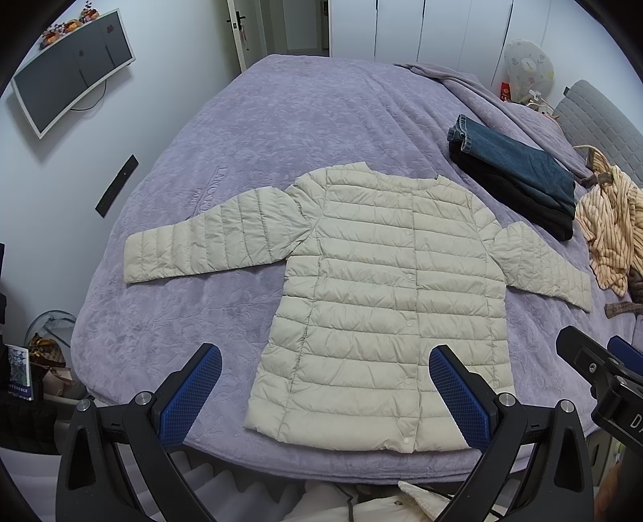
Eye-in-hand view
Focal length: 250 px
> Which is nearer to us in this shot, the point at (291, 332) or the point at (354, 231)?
point at (291, 332)
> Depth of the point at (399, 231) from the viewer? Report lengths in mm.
413
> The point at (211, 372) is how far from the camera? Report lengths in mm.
99
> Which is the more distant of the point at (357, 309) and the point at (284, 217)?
point at (284, 217)
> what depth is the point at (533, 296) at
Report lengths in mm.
363
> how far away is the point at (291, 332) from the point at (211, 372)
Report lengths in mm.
231
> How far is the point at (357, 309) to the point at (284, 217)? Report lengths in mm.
200
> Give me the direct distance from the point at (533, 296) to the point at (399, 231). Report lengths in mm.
314
